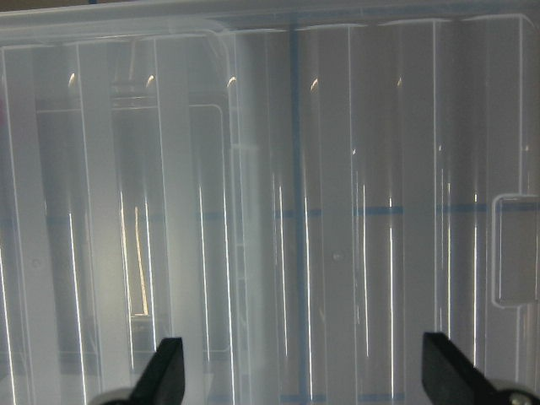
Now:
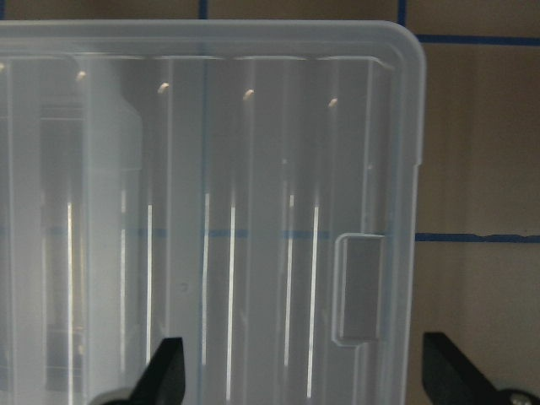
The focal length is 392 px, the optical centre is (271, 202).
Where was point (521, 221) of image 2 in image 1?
out of view
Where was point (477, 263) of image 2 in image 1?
out of view
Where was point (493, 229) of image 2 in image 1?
out of view
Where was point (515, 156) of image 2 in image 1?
out of view
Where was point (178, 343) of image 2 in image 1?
on the gripper
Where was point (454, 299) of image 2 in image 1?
out of view
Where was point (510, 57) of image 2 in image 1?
out of view
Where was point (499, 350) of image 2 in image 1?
out of view
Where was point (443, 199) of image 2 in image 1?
out of view
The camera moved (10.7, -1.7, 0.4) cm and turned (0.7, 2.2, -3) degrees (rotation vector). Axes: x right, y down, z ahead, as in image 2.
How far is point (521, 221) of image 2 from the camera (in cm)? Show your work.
Same point in image 1: out of view, so can't triangulate
Depth ≈ 48.0 cm
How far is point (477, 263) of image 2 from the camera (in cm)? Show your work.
Same point in image 1: out of view, so can't triangulate
Depth ≈ 48.3 cm
